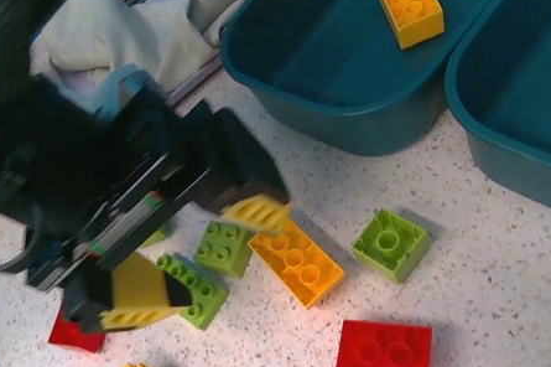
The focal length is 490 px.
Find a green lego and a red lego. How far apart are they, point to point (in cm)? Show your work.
Green lego: at (391, 244), depth ≈ 28.8 cm
Red lego: at (385, 355), depth ≈ 25.4 cm
Difference in the image plane ≈ 6.0 cm
Depth difference = 28.8 − 25.4 = 3.4 cm
Straight-line distance = √(difference in the image plane² + depth difference²) = √(6.0² + 3.4²) = 6.9 cm
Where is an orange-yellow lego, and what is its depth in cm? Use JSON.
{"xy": [410, 5], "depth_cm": 34.4}
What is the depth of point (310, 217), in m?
0.334
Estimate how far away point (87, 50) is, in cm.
47.1
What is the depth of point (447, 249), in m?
0.286
